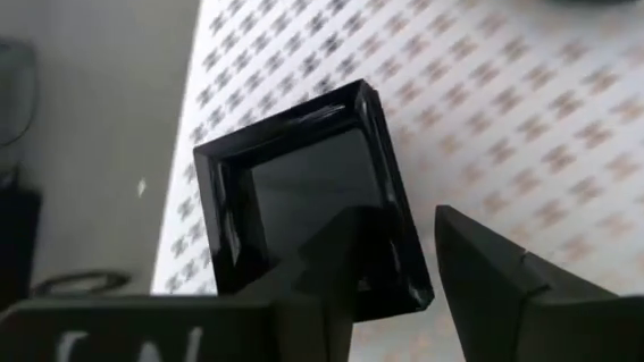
<question>how should u move the fingers to reach the glossy black mini plate @ (329, 133) (side, height, depth)</question>
<answer>2.2 cm left, then 2.4 cm up, then 1.5 cm forward.</answer>
